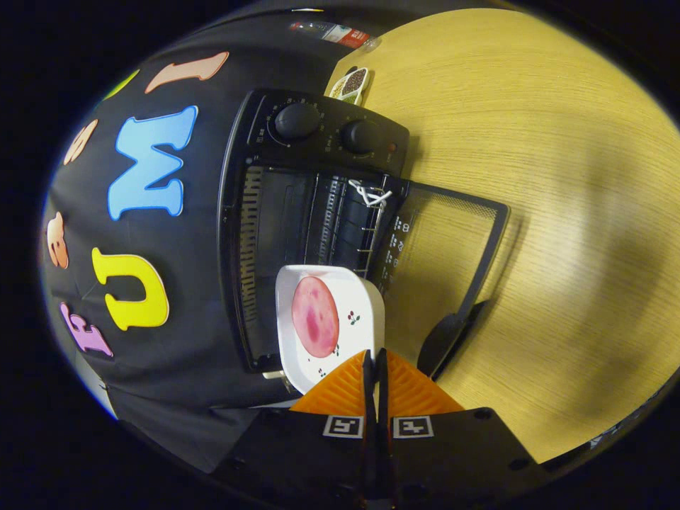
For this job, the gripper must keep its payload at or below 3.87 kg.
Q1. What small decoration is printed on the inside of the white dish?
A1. The dish is decorated with small red cherries with green leaves.

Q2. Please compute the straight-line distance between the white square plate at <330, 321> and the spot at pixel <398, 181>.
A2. approximately 155 millimetres

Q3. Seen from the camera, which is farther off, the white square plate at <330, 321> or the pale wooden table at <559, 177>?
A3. the white square plate

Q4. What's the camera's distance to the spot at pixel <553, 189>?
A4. approximately 102 millimetres

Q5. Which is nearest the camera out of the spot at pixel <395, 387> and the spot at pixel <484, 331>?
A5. the spot at pixel <395, 387>

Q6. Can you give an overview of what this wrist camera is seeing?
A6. A gripper with orange fingers is at a white dish holding a pinkish round item, in front of a black toaster oven with its door open. The oven sits on a wood-grain table, with a dark cloth behind it carrying large colourful letters. A clear bottle with a red label and a small container lie near the far edge of the table.

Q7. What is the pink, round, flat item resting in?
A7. It is resting in a white dish with rounded corners.

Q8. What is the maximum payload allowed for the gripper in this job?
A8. The maximum payload allowed is 3.87 kg.

